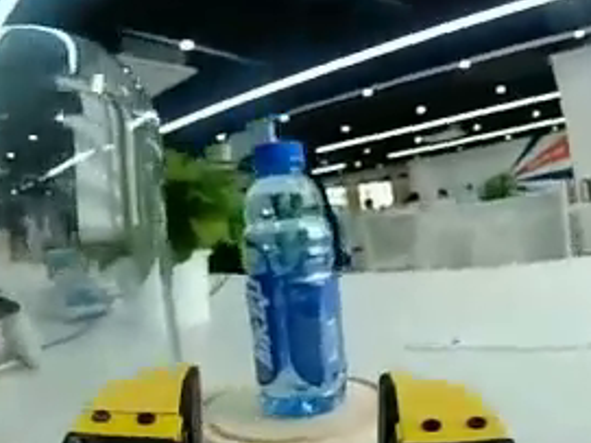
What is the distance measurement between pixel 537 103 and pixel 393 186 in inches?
75.92

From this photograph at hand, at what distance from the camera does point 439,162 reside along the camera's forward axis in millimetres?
4844

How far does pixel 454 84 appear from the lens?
477.9 cm

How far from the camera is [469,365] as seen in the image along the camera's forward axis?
1.397 feet

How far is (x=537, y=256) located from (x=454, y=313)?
545mm

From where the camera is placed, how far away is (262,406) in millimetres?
353

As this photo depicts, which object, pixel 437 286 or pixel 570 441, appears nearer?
pixel 570 441

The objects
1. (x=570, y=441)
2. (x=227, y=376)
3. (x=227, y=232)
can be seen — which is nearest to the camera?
(x=570, y=441)

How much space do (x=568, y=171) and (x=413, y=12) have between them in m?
2.474

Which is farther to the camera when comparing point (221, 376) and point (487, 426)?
point (221, 376)

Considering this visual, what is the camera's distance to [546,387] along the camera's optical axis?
1.065 feet

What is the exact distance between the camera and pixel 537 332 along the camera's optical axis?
0.476 metres

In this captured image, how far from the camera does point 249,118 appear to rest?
5.104 meters

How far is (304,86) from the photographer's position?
4.728 metres

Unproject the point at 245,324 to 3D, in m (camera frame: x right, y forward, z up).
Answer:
(-0.085, 0.779, -0.178)

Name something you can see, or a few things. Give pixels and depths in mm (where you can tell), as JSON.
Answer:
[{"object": "clear glass dome cover", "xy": [35, 199]}, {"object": "blue Mizone bottle", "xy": [295, 280], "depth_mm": 325}]

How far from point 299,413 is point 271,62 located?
14.712 feet

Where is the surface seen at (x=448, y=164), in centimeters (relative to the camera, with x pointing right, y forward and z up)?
(167.2, 481.9, 58.7)
